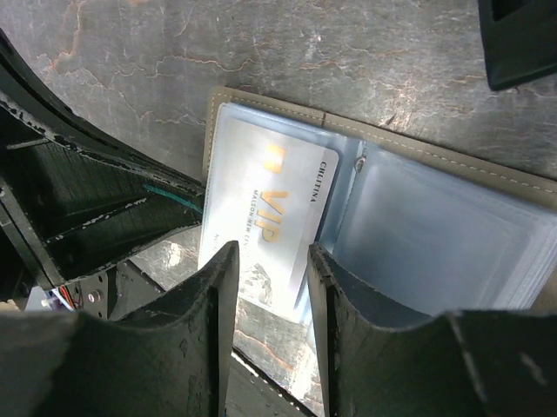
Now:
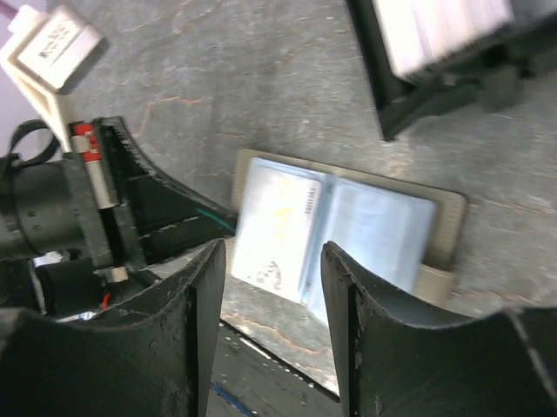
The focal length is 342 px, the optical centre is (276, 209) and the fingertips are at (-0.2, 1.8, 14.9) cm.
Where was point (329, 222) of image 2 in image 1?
[350, 224]
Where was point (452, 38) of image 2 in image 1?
out of view
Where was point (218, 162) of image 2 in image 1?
[180, 102]
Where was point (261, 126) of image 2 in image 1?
[243, 45]
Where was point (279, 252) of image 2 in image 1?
[268, 254]
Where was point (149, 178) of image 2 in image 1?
[49, 144]
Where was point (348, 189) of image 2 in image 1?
[390, 173]
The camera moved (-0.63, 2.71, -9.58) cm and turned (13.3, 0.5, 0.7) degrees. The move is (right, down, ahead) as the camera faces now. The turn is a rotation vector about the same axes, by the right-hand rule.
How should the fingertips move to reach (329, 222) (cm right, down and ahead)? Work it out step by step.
In image 1: (350, 224)
Lens distortion: small
With the camera's turn undone = (350, 224) rotated by (-13.3, -0.5, -0.7) degrees = (350, 305)
Disparity in y = 305 - 222 = 83 px
Pixels from centre = 305 - 209 = 96 px
Depth = (focal length · move down - pixels from centre · move ahead) / disparity = (342 · 2.71 - 96 · (-9.58)) / 83 = (926.82 - (-919.68)) / 83 = 1846.5 / 83 = 22.2 cm
Right of the camera = (x - centre x) · depth / focal length = (329 - 276) · 22.2 / 342 = 3.4 cm
Down from the camera = (y - centre y) · depth / focal length = (222 - 209) · 22.2 / 342 = 0.8 cm
Offset = (right, down, depth) - fingertips = (3.4, 0.8, 22.2) - (-0.2, 1.8, 14.9) = (3.6, -1.0, 7.3) cm
Between the fingers? no
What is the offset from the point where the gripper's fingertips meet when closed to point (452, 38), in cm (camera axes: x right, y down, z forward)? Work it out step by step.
In image 1: out of view, so can't triangulate
Estimated depth ≈ 14.1 cm
Right of the camera ≈ 7.3 cm
Down from the camera ≈ -7.2 cm
Offset = (right, down, depth) - fingertips = (7.3, -7.2, 14.1) - (-0.2, 1.8, 14.9) = (7.5, -9.0, -0.8) cm
Between the fingers? no
